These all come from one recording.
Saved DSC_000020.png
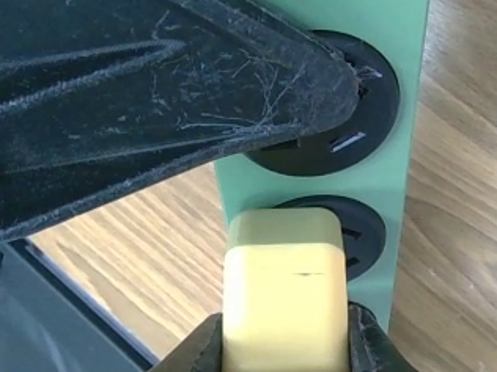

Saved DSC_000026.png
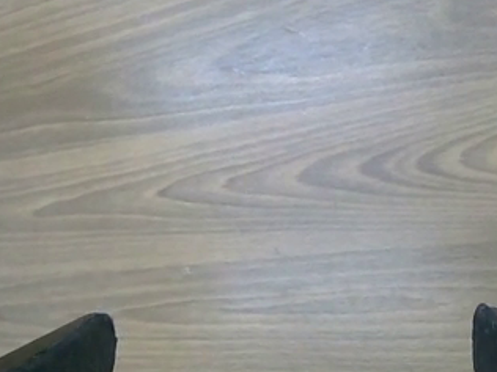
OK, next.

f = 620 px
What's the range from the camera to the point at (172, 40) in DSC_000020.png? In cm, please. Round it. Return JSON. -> {"value_cm": 10}
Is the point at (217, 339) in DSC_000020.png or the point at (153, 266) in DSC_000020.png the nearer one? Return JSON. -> {"value": "point at (217, 339) in DSC_000020.png"}
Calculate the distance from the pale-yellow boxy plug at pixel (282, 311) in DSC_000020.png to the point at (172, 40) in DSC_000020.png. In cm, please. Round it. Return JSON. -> {"value_cm": 6}
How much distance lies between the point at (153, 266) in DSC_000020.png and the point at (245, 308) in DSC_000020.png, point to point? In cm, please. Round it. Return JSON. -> {"value_cm": 21}
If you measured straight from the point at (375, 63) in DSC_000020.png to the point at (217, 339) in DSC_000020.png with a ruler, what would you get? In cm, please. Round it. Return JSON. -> {"value_cm": 6}
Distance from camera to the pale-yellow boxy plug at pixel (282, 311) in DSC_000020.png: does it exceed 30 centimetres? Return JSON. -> {"value": false}
